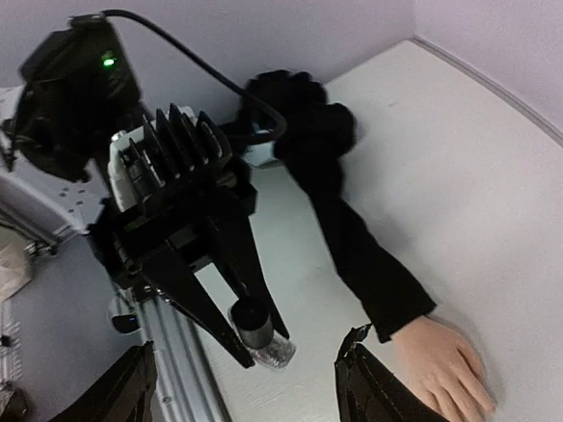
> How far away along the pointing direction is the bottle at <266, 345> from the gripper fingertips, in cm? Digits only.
3.4
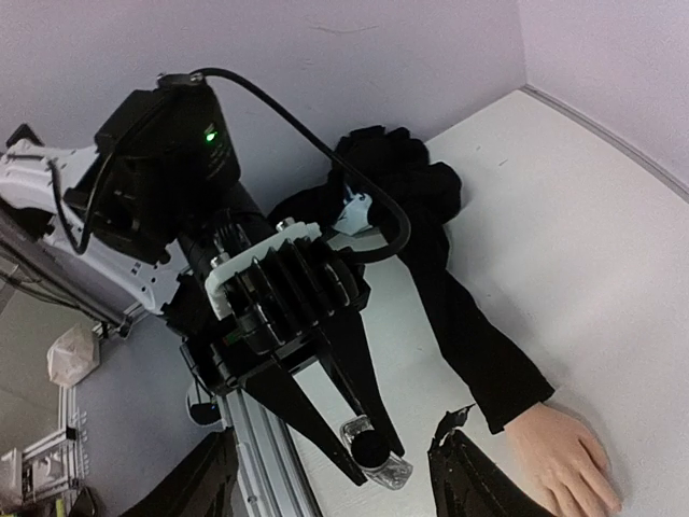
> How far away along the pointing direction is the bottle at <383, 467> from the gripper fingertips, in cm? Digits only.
3.1
